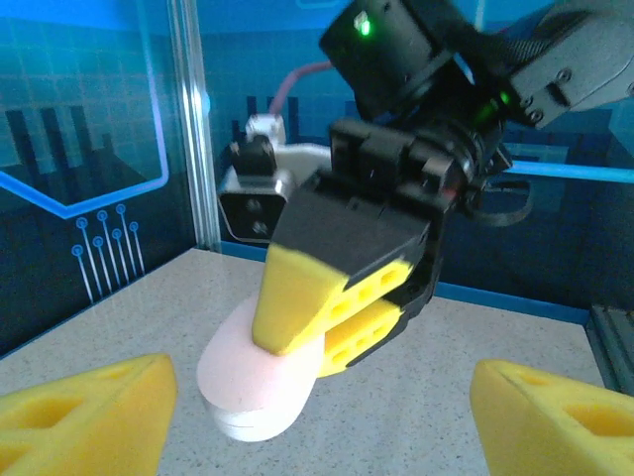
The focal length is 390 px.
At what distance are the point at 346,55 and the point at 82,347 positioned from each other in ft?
1.660

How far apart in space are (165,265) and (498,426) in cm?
72.8

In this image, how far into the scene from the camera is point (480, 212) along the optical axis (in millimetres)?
201

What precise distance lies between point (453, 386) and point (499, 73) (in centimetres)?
36.2

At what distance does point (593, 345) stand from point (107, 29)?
83.4cm

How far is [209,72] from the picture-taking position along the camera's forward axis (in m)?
0.720

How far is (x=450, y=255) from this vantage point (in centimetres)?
65.8

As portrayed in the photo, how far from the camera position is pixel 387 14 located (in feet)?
0.677

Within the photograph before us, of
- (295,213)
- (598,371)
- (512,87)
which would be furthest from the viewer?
(598,371)

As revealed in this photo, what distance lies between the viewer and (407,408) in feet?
1.362

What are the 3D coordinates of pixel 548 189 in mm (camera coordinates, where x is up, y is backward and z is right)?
(70, -563, 341)

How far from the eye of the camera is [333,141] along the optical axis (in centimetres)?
17.9

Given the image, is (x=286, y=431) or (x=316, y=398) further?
(x=316, y=398)

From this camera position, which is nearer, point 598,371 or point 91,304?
point 598,371

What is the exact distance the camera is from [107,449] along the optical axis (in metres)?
0.070

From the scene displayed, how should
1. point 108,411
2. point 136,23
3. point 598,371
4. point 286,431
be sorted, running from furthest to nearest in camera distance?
point 136,23 > point 598,371 > point 286,431 > point 108,411

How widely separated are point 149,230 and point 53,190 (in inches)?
7.47

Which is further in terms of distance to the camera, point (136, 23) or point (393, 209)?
point (136, 23)

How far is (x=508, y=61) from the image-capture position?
0.195 m

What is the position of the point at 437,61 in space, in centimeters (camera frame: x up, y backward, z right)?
(9.8, -21.3, 6.7)

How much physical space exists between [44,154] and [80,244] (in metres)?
0.144

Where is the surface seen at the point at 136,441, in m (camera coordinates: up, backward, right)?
(-0.043, -0.080, -0.038)

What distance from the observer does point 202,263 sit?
0.741 metres
